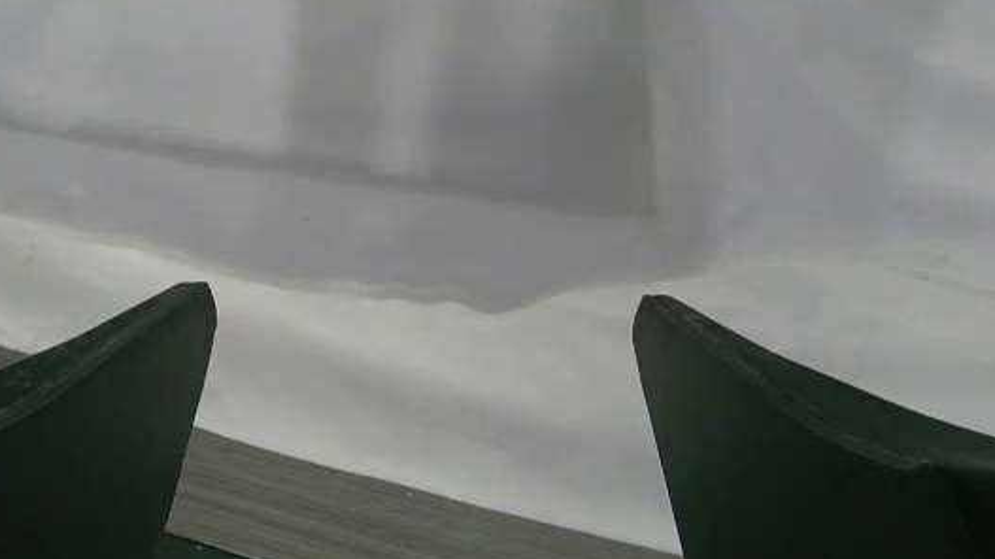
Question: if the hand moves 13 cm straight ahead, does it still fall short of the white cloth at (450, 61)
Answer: no

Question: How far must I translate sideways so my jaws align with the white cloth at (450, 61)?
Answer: 0.7 cm to the right

